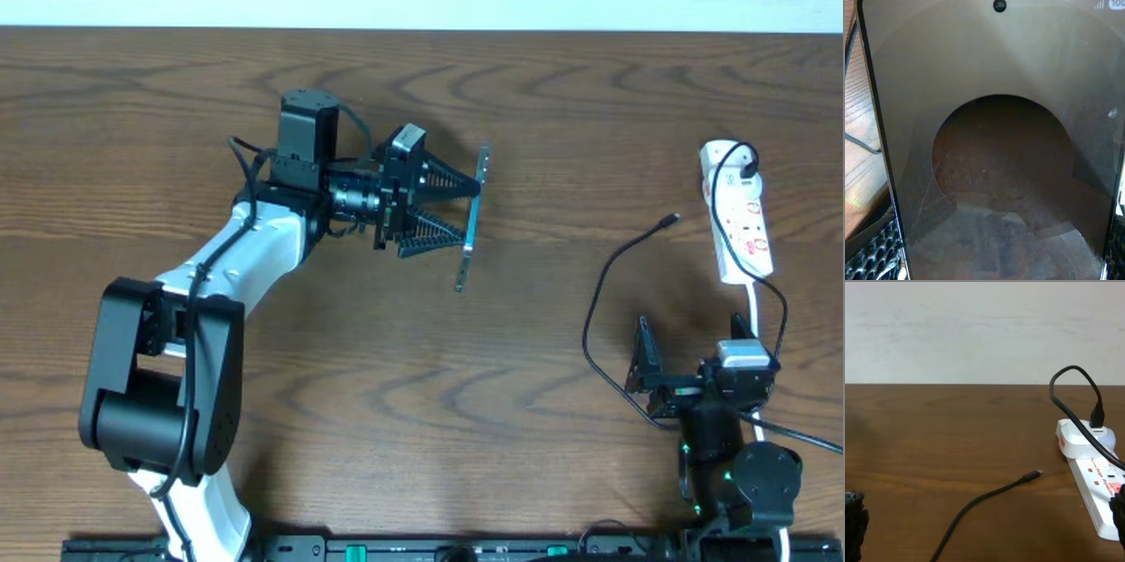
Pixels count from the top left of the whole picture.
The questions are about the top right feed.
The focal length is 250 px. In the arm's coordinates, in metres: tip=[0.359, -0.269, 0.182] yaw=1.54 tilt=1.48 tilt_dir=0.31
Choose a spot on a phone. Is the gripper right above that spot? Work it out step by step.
Phone: at (1002, 156)
Going straight down, the gripper lands at: (1001, 229)
Gap right in the image ≈ 0.030 m
Gap up in the image ≈ 0.013 m
Image right, in the arm's axes = (cos(yaw), sin(yaw)) = (cos(1.54), sin(1.54)) = (0.031, 1.000)
Image up, in the arm's axes = (-sin(yaw), cos(yaw)) = (-1.000, 0.031)
Move = gap right · image right + gap up · image up = 0.030 · (0.031, 1.000) + 0.013 · (-1.000, 0.031) = (-0.012, 0.030) m
New position = tip + move = (0.359, -0.269) + (-0.012, 0.030) = (0.347, -0.239) m
Distance to move = √((-0.012)² + 0.030²) = 0.032 m
Lined up (within 0.02 m)? 0.032 ≥ 0.02, so no
